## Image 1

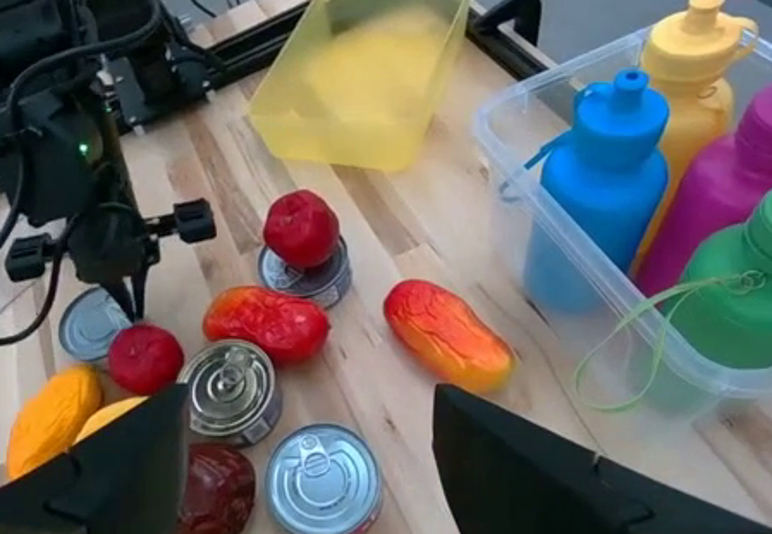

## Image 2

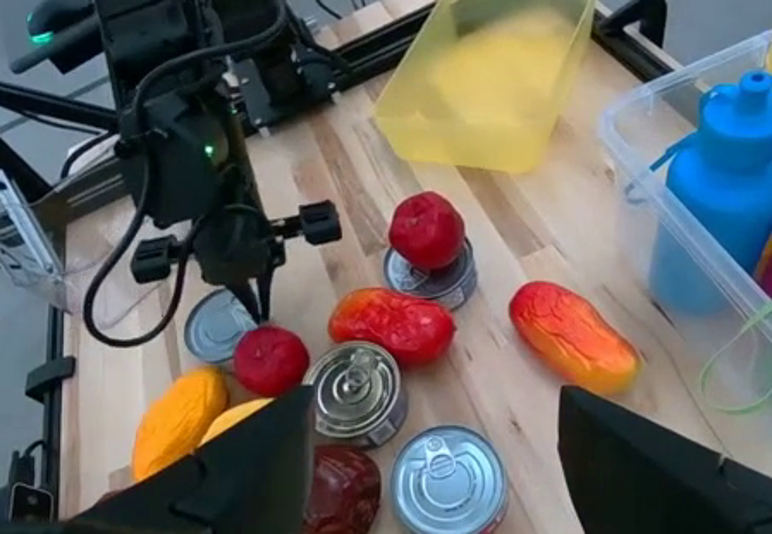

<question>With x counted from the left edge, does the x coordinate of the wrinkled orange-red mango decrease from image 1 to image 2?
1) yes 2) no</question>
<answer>2)</answer>
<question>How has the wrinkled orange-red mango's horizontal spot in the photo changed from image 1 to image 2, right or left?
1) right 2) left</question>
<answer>1)</answer>
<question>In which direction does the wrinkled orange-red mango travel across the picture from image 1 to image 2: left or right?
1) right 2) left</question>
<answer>1)</answer>
